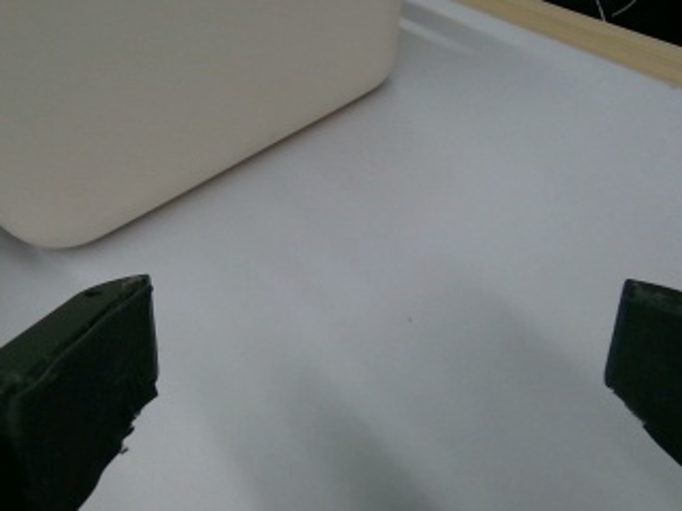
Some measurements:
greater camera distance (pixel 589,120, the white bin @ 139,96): pixel 589,120
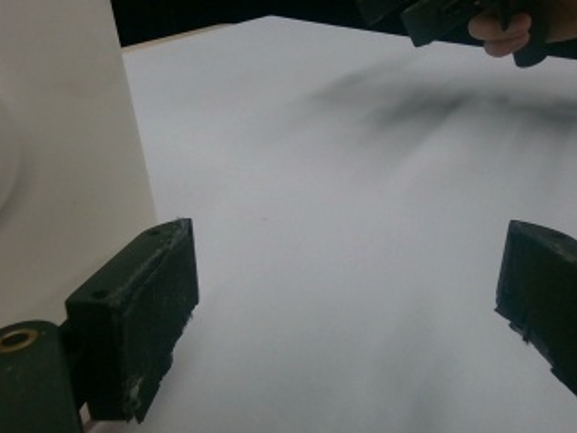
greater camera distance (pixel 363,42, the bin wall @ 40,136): pixel 363,42
